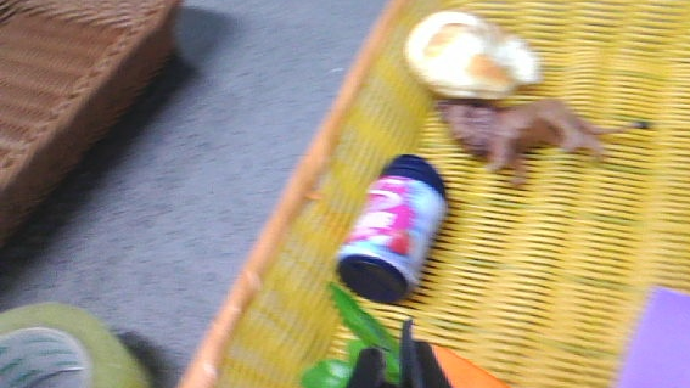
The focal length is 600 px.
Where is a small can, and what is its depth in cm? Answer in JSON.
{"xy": [382, 254], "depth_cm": 31.9}
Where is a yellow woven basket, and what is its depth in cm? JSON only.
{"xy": [542, 271], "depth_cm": 36.1}
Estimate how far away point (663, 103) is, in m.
0.429
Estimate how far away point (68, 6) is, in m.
0.545
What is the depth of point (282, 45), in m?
0.527
